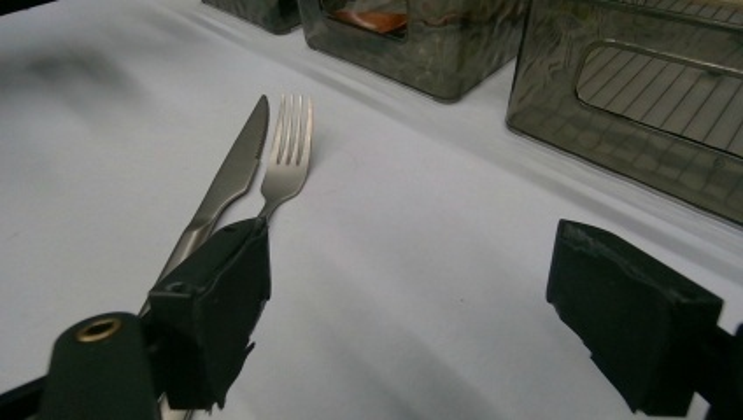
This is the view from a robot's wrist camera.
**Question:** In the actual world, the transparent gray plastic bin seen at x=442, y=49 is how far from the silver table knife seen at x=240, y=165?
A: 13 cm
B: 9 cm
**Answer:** A

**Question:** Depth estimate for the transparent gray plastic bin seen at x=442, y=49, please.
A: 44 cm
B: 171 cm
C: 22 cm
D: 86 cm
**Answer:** C

